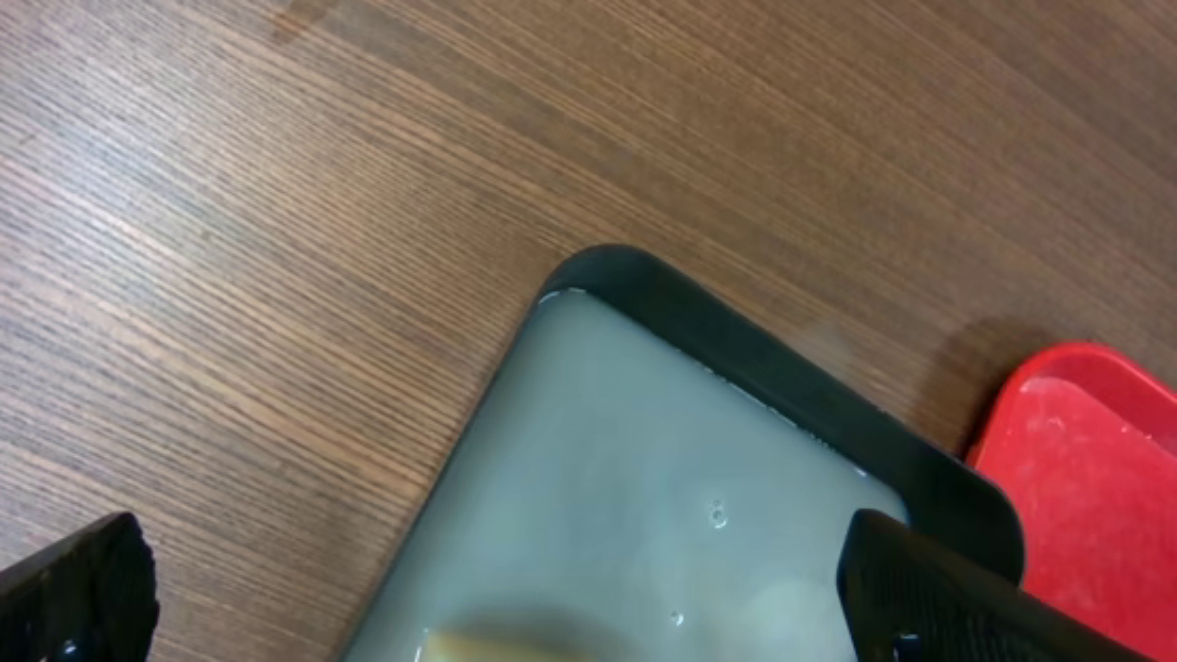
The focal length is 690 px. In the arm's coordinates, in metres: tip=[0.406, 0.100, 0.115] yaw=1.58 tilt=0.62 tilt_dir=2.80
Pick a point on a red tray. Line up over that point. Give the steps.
Red tray: pixel (1075, 450)
Where the gripper would land: (396, 459)
Gap right in the image: about 0.280 m
Gap up in the image: about 0.000 m
Image right, in the arm's axes = (cos(yaw), sin(yaw)) = (cos(1.58), sin(1.58)) = (-0.009, 1.000)
Image up, in the arm's axes = (-sin(yaw), cos(yaw)) = (-1.000, -0.009)
Move = gap right * image right + gap up * image up = 0.280 * (-0.009, 1.000) + 0.000 * (-1.000, -0.009) = (-0.003, 0.280) m
New position = tip + move = (0.406, 0.100) + (-0.003, 0.280) = (0.403, 0.380) m
Length of the move = sqrt((-0.003)^2 + 0.280^2) = 0.280 m
Lined up to begin with (within 0.02 m)? 0.280 >= 0.02, so no
